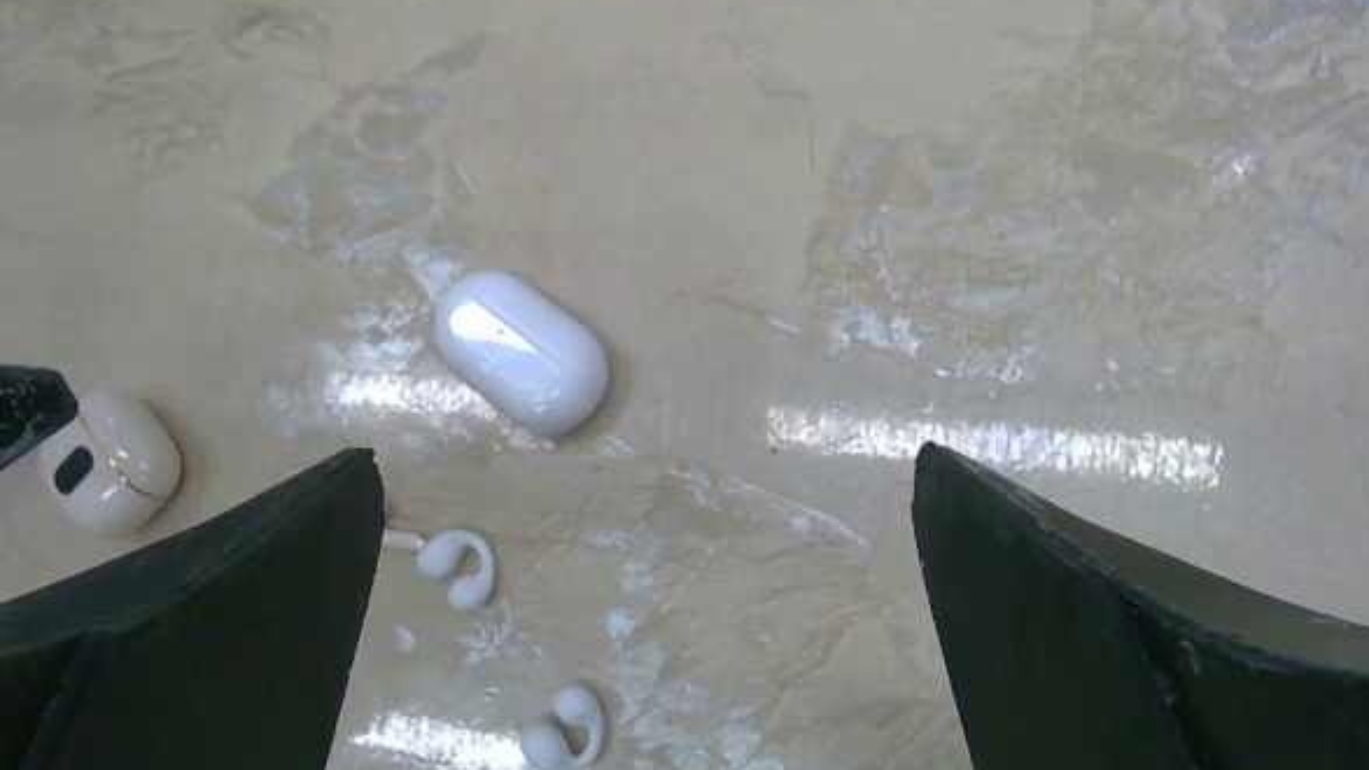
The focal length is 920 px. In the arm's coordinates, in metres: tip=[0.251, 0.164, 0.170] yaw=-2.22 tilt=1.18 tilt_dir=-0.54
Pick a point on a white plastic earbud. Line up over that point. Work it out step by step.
White plastic earbud: at (574, 705)
Going straight down, the gripper lands at: (773, 548)
Offset right in the image: about -0.063 m
Offset up in the image: about -0.048 m
Image right, in the arm's axes = (cos(yaw), sin(yaw)) = (cos(-2.22), sin(-2.22)) = (-0.605, -0.797)
Image up, in the arm's axes = (-sin(yaw), cos(yaw)) = (0.797, -0.605)
Move = offset right * image right + offset up * image up = -0.063 * (-0.605, -0.797) + (-0.048) * (0.797, -0.605) = (0.000, 0.079) m
Goal = tip + move = (0.251, 0.164) + (0.000, 0.079) = (0.251, 0.243) m
Distance to move = sqrt(0.000^2 + 0.079^2) = 0.079 m
Lined up before the move (within 0.02 m)? 0.079 >= 0.02, so no
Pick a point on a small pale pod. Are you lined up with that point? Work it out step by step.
Small pale pod: at (502, 337)
Going straight down, the gripper lands at: (773, 548)
Offset right in the image: about -0.083 m
Offset up in the image: about 0.069 m
Image right, in the arm's axes = (cos(yaw), sin(yaw)) = (cos(-2.22), sin(-2.22)) = (-0.605, -0.797)
Image up, in the arm's axes = (-sin(yaw), cos(yaw)) = (0.797, -0.605)
Move = offset right * image right + offset up * image up = -0.083 * (-0.605, -0.797) + 0.069 * (0.797, -0.605) = (0.105, 0.024) m
Goal = tip + move = (0.251, 0.164) + (0.105, 0.024) = (0.356, 0.188) m
Distance to move = sqrt(0.105^2 + 0.024^2) = 0.108 m
Lined up (within 0.02 m)? 0.108 >= 0.02, so no
